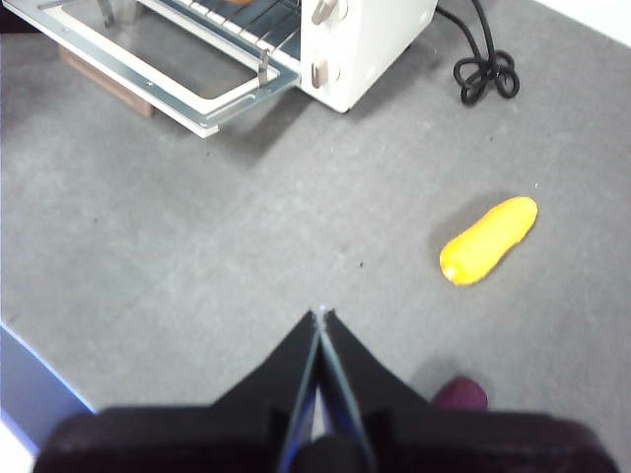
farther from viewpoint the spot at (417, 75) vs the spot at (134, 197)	the spot at (417, 75)
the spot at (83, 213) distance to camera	18.1 in
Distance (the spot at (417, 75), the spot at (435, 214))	8.3 in
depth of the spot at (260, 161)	20.0 in
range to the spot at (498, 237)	17.2 in
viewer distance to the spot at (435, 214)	19.3 in
